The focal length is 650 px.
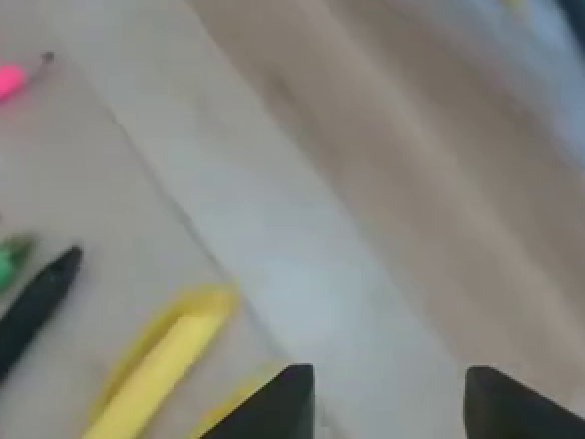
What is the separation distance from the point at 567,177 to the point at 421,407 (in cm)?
10.4

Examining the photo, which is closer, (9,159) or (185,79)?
(9,159)

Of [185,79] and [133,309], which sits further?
[185,79]

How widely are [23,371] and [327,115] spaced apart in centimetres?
12.4

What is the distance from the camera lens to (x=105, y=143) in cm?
20.7

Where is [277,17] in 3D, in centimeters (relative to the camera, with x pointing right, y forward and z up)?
(-0.5, 23.7, 7.0)

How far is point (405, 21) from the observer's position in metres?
0.246

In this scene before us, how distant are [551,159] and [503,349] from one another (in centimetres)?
7.6

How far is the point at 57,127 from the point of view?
0.676 feet

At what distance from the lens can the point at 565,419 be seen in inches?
3.15

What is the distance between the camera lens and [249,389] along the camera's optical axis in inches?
7.32

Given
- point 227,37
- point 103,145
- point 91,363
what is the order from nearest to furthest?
point 91,363, point 103,145, point 227,37

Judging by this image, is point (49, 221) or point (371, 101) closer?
point (49, 221)

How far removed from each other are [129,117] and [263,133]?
4.2 centimetres

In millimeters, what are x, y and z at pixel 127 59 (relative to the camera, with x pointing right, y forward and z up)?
(-53, 220, 51)

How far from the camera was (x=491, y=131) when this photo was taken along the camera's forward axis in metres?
0.236

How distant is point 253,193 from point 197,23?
0.064 m

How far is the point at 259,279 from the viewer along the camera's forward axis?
0.199 meters

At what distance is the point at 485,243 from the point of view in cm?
21.8

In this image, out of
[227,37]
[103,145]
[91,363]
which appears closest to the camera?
[91,363]

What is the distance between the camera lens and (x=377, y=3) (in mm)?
247

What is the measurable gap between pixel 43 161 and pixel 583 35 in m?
0.200

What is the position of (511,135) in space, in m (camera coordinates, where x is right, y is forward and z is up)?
(0.080, 0.237, 0.030)
